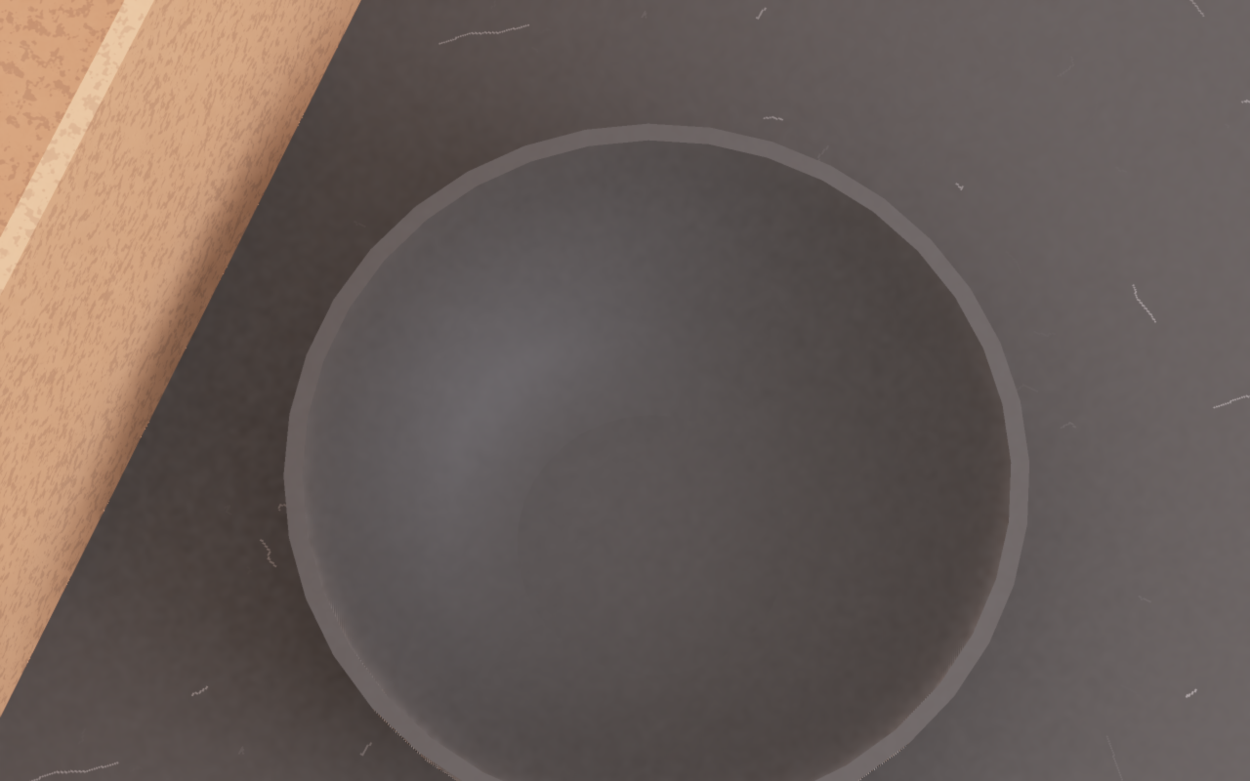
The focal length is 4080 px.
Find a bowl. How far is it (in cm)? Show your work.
Pixel: (656, 468)
Opposite edges: (286, 452), (1027, 452)
Span in the image = 1027 - 286 = 741 px
Real span ≈ 12.1 cm
Depth = focal length * real span / span in the image = 4080 * 12.1 / 741 = 66.6 cm
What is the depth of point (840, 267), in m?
0.695
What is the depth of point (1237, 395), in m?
0.717
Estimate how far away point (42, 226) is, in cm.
60.0
